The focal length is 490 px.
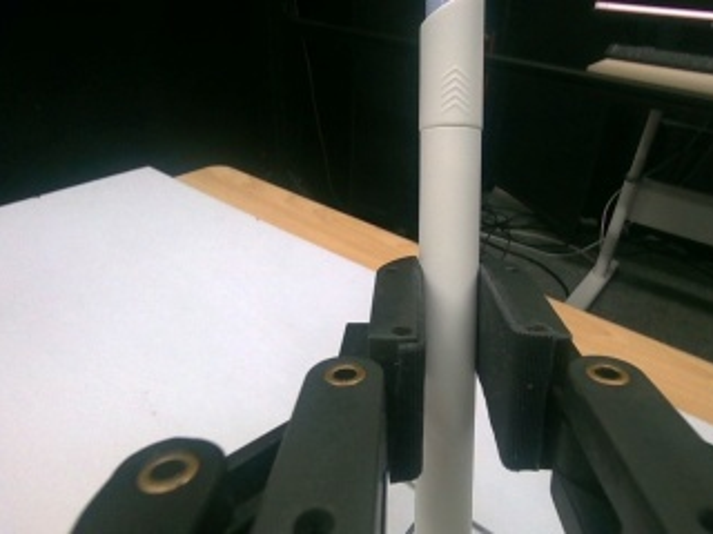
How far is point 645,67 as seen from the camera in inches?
43.13

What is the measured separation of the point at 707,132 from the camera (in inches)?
57.57

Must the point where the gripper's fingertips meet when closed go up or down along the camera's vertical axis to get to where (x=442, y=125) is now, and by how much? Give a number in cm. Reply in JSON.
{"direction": "up", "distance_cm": 3.0}

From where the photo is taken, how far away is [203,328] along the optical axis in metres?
0.368

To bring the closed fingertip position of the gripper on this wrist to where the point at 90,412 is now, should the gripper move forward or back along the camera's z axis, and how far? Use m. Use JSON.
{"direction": "forward", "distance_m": 0.188}

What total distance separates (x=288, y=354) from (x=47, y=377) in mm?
151

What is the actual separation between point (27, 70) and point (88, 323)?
2.577 ft

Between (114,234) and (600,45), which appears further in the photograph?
(600,45)

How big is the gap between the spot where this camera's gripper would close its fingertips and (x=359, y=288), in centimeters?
30.5

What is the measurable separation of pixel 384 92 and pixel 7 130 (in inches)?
40.24

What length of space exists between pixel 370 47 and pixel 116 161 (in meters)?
0.656

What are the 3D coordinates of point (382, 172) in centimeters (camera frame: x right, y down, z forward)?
(9.4, -33.7, 172.3)

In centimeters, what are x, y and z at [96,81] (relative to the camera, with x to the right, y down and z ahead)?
(-52.1, -37.6, 101.7)

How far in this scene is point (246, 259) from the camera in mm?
452

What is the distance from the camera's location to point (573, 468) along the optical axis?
0.205ft

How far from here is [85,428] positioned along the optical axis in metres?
0.290

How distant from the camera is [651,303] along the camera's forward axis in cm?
155.7

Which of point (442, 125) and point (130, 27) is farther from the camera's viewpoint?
point (130, 27)

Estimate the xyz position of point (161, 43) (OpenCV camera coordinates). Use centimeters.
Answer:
(-42.5, -49.1, 109.4)

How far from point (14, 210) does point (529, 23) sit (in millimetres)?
1617

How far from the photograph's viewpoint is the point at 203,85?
1215mm

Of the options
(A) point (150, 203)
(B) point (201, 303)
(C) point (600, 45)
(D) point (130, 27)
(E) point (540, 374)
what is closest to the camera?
(E) point (540, 374)

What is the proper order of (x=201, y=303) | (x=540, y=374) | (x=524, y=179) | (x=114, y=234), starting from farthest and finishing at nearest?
(x=524, y=179)
(x=114, y=234)
(x=201, y=303)
(x=540, y=374)

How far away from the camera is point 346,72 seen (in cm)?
155.0

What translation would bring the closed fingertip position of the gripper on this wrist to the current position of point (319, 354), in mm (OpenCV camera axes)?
(-43, 56, 234)

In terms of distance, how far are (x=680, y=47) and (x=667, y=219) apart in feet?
1.638

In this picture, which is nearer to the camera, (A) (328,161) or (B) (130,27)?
(B) (130,27)
